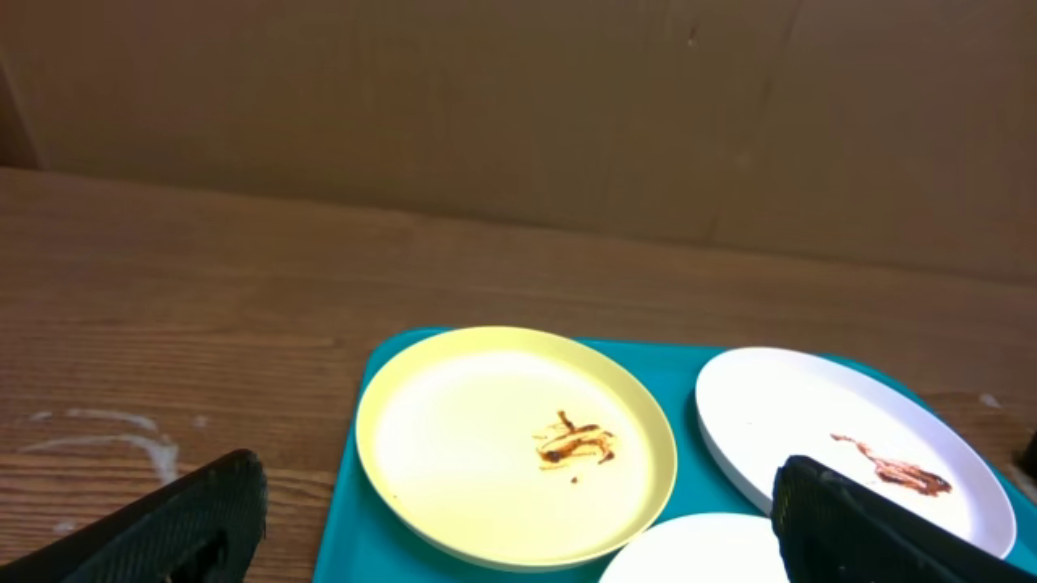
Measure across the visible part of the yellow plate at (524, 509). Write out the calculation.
Real span ~ 17.9 cm
Edge pixels: (358, 410), (670, 488)
Apparent span = sqrt((670 - 358)**2 + (488 - 410)**2) = 322 px
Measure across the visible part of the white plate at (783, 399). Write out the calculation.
Real span ~ 19.0 cm
Edge pixels: (699, 416), (990, 472)
Apparent span = sqrt((990 - 699)**2 + (472 - 416)**2) = 296 px
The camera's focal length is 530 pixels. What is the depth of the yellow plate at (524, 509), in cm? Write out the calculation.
Distance from the camera = focal length * real span / apparent span = 530 * 17.9 / 322 = 29.5 cm
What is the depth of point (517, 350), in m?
0.378
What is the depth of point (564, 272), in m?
0.532
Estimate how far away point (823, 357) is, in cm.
45.8
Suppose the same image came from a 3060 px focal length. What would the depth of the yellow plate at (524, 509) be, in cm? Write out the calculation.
Distance from the camera = focal length * real span / apparent span = 3060 * 17.9 / 322 = 170.1 cm
